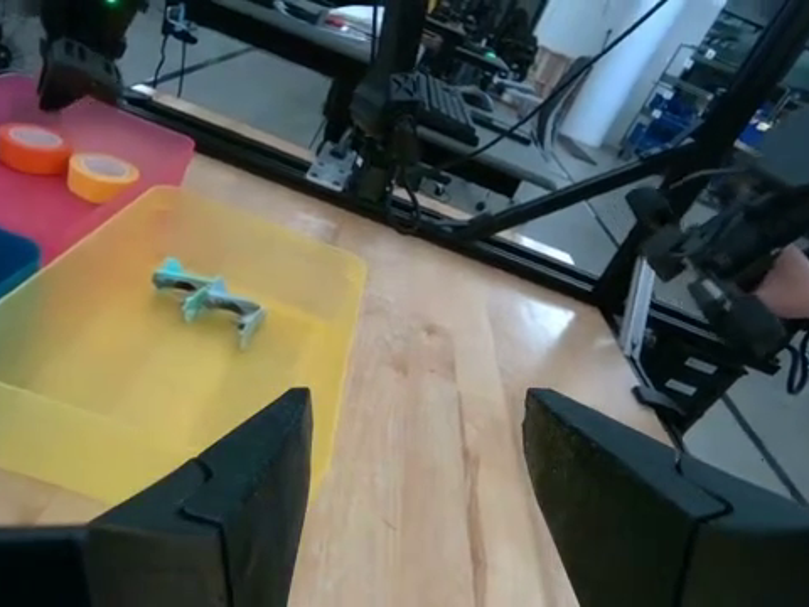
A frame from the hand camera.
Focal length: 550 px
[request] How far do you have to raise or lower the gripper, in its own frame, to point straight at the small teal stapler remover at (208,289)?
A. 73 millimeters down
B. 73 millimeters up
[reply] A.
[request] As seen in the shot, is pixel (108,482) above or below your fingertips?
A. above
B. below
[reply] B.
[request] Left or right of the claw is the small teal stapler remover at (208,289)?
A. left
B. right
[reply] A.
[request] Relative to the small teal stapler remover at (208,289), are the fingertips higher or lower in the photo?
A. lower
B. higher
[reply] A.
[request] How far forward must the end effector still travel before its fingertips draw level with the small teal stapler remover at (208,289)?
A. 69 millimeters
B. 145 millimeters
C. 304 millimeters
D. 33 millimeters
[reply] C.
